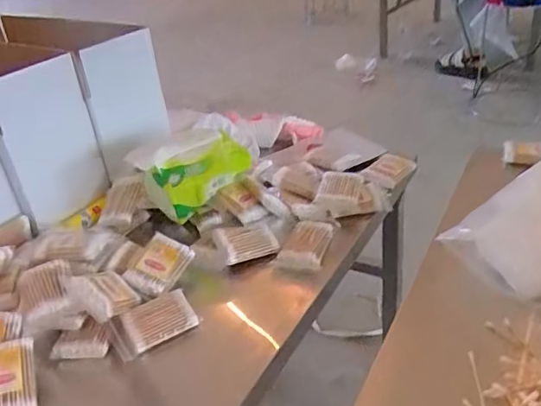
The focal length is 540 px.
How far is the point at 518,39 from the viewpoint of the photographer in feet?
7.116

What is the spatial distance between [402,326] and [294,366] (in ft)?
1.557

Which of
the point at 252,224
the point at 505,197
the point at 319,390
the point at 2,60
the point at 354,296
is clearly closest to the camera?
the point at 505,197

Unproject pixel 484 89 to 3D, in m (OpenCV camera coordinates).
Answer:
(0.967, -0.514, 2.438)

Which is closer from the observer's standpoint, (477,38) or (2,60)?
(2,60)

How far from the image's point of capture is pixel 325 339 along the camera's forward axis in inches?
48.85

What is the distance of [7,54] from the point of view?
0.873 m

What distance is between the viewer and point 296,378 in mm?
1112

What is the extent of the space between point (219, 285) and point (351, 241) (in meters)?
0.185

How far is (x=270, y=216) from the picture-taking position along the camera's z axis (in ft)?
2.485

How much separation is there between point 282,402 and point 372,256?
359 mm

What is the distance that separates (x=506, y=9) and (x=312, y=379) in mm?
1646

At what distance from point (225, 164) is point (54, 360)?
0.320 meters

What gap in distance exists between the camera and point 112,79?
0.882 m

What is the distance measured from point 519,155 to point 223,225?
1.530 ft

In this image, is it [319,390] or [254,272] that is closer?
[254,272]

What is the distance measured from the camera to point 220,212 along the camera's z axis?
737 millimetres

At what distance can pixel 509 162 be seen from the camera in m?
0.824

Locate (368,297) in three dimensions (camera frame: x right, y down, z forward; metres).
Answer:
(0.244, 0.235, 1.340)

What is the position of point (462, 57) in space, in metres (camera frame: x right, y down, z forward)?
(0.947, -0.717, 2.657)

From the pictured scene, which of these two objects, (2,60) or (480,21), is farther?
(480,21)

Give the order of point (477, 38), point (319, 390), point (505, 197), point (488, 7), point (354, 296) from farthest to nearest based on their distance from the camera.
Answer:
point (477, 38), point (488, 7), point (354, 296), point (319, 390), point (505, 197)

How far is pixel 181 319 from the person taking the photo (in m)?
0.593
